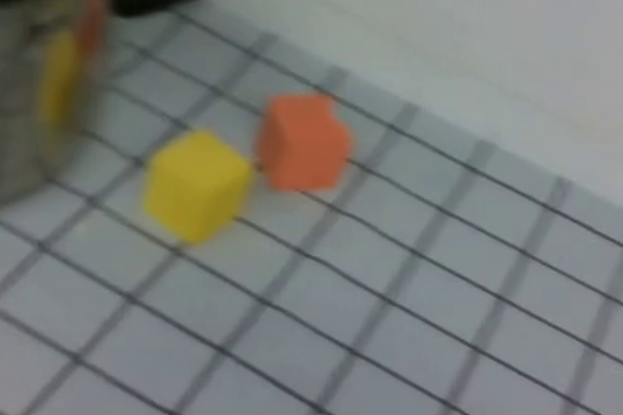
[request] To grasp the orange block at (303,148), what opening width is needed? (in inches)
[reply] 1.9in
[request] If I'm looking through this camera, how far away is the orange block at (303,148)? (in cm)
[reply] 55.2cm
